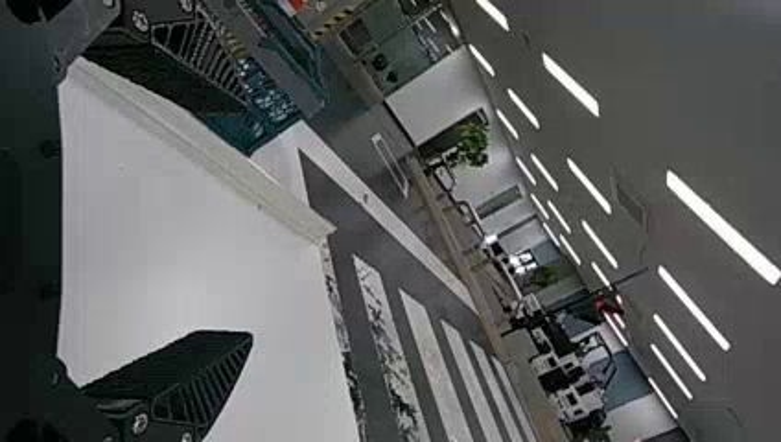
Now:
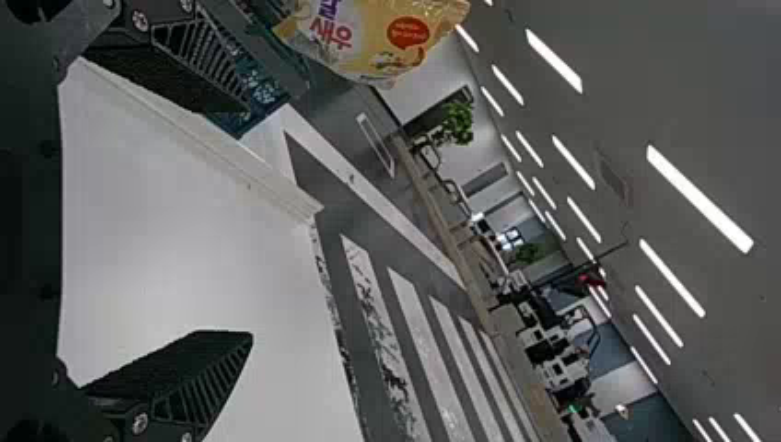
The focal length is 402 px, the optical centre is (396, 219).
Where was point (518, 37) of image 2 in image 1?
[534, 61]
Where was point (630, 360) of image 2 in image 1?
[648, 392]
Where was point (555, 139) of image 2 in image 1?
[571, 162]
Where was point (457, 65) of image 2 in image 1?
[473, 88]
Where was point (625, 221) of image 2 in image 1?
[642, 248]
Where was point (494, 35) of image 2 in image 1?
[510, 60]
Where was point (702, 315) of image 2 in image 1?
[727, 348]
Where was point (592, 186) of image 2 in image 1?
[608, 212]
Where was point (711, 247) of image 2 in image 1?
[736, 277]
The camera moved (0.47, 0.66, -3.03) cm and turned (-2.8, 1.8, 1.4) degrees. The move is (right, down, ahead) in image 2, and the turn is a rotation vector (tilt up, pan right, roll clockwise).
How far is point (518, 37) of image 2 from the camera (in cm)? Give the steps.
Same point in image 1: (534, 61)
Lens distortion: small
Without the rotation = (534, 61) rotated by (2.8, -1.8, -1.4) degrees = (519, 36)
Parallax in x = 519 - 518 = 1 px, too small to triangulate
Depth by eye ~ 601.5 cm
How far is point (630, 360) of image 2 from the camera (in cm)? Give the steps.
Same point in image 1: (648, 392)
Lens distortion: small
Without the rotation = (648, 392) rotated by (2.8, -1.8, -1.4) degrees = (630, 360)
Parallax in x = 630 - 630 = 0 px, too small to triangulate
Depth by eye ~ 1238.7 cm
